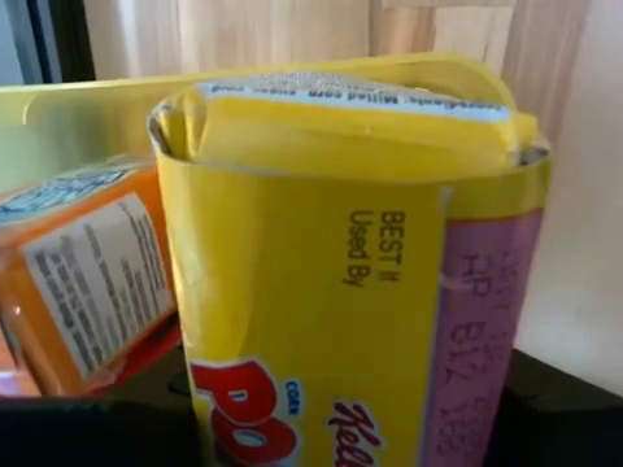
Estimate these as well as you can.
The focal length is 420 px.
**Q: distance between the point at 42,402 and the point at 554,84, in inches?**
Just about 6.5 in.

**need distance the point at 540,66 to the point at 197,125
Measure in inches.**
Somewhere around 5.4 in.

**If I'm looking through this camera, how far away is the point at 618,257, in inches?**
That's 6.2 in.

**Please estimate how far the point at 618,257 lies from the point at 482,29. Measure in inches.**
I'd say 3.8 in.

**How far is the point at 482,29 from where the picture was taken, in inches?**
Around 5.7 in.

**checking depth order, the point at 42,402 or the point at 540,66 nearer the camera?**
I'd say the point at 42,402.

